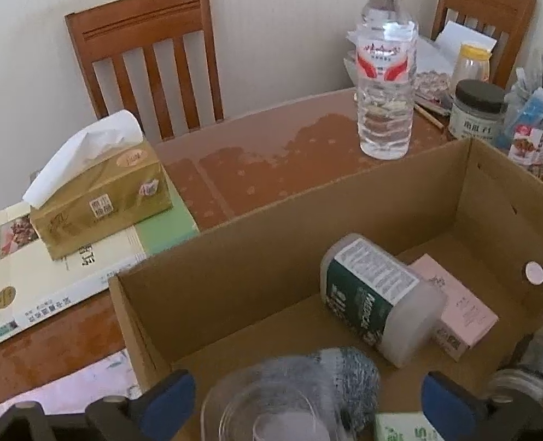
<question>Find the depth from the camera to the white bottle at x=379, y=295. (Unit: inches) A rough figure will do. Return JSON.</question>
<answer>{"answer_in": 10}</answer>
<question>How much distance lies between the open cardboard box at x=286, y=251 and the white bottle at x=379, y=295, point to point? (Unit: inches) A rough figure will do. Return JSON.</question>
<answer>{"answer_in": 3}</answer>
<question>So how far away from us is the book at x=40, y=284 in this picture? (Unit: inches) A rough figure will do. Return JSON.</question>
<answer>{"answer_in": 13}</answer>
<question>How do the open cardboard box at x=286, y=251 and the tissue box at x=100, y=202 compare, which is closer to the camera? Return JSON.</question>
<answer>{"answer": "open cardboard box"}</answer>
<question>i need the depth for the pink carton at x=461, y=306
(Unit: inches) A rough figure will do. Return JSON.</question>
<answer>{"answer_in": 11}</answer>
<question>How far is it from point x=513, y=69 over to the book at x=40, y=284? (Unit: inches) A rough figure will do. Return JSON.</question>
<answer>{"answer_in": 53}</answer>
